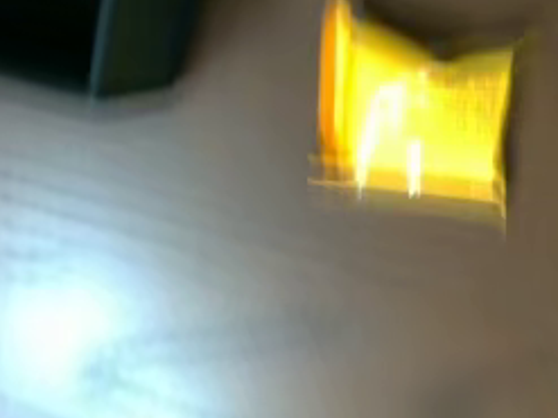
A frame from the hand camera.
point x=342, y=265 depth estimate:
280 mm
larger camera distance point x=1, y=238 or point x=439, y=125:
Point x=1, y=238
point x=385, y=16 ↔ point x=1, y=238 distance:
166 mm
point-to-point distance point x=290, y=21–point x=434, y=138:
70 mm
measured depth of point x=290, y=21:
267 mm
